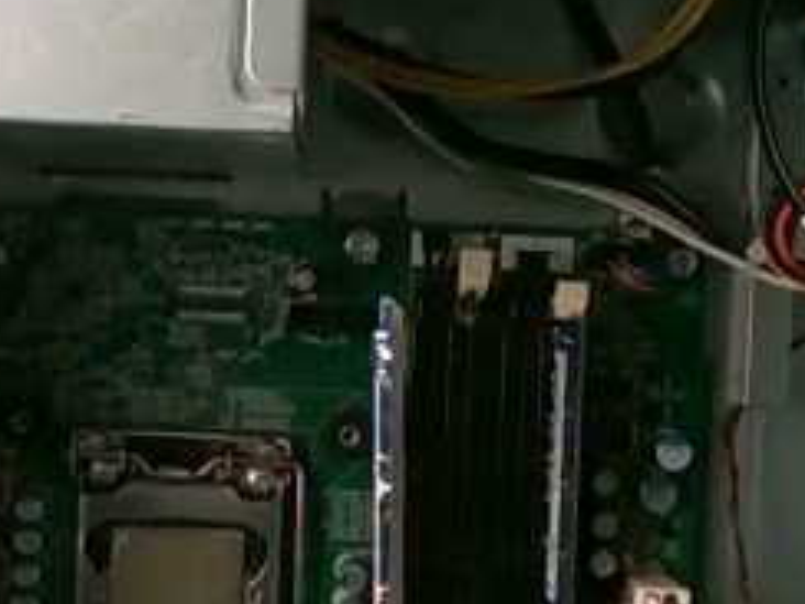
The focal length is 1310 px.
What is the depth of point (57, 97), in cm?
15.7
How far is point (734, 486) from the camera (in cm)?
29.9
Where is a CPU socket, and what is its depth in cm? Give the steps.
Pixel: (179, 559)
Endpoints: (77, 584), (288, 584)
Apparent size = 288 - 77 = 211 px
Real size ≈ 4.8 cm
Distance from the camera = focal length * real size / apparent size = 1310 * 4.8 / 211 = 29.8 cm
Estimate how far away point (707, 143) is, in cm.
30.8
